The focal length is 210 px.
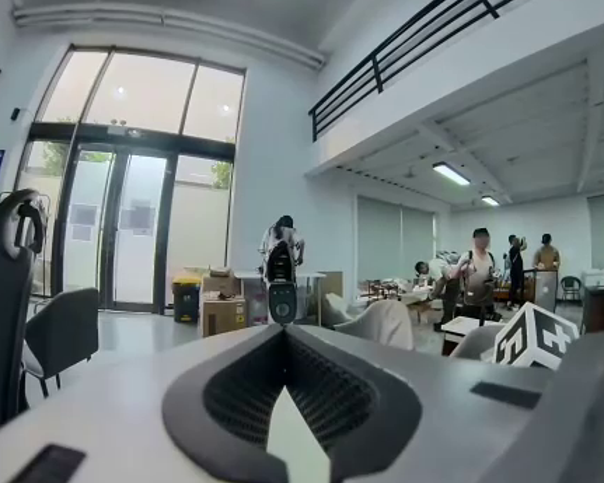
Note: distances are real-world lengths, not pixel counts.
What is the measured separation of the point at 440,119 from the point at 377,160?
138.0cm

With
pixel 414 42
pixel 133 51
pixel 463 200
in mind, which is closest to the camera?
pixel 414 42

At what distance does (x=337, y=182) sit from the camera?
3.961 metres

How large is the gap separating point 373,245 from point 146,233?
421.4 cm

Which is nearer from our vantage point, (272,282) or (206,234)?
(272,282)

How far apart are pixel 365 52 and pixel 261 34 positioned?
6.113 ft

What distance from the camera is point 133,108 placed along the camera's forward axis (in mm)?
2394

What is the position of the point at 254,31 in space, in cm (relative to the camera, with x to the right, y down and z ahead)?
(-75.9, -367.0, 262.9)

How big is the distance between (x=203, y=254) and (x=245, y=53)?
377.5 centimetres

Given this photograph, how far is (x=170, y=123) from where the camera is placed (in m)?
2.721

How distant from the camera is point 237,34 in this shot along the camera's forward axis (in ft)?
8.614

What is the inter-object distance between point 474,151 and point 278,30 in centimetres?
413.8

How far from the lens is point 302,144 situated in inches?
141.04

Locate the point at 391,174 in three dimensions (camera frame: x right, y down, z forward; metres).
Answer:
(1.870, -1.359, 4.105)

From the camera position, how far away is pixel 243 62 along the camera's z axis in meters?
3.070

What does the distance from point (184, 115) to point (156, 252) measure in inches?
89.58

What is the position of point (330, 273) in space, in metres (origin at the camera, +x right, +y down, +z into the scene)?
(0.502, 0.579, 3.791)

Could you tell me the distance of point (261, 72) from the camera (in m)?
3.243

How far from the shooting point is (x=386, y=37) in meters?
2.136

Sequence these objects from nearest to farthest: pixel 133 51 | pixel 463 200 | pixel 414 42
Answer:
pixel 414 42 → pixel 133 51 → pixel 463 200

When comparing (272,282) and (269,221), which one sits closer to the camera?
(272,282)

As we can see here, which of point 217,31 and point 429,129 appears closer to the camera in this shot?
point 429,129

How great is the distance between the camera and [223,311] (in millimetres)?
2170
